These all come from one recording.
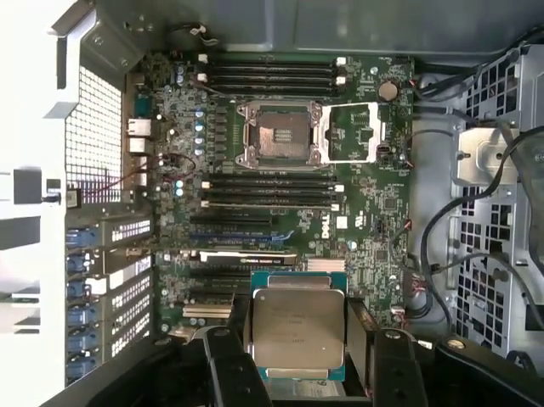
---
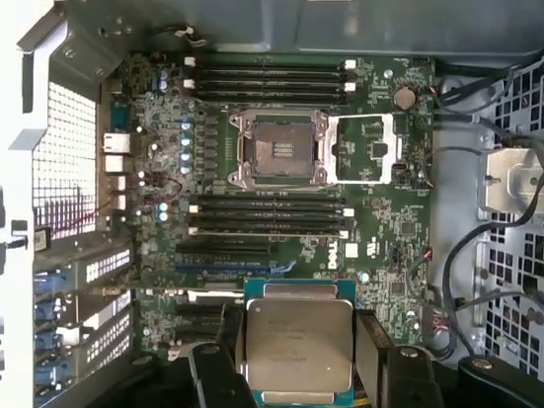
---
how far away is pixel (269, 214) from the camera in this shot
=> 14.8 inches.
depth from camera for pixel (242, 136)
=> 14.6 inches.
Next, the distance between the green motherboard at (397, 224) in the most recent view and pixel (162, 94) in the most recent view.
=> 10.2 inches.
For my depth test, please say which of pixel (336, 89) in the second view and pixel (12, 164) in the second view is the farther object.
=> Pixel (336, 89) in the second view.
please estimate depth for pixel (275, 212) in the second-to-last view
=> 14.8 inches.
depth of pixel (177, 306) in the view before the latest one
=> 15.0 inches.
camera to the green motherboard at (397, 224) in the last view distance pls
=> 14.9 inches.
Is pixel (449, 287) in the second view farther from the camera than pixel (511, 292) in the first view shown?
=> Yep.
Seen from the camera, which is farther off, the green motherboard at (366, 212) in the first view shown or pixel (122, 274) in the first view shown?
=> The green motherboard at (366, 212) in the first view shown.
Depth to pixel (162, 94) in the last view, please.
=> 14.7 inches.
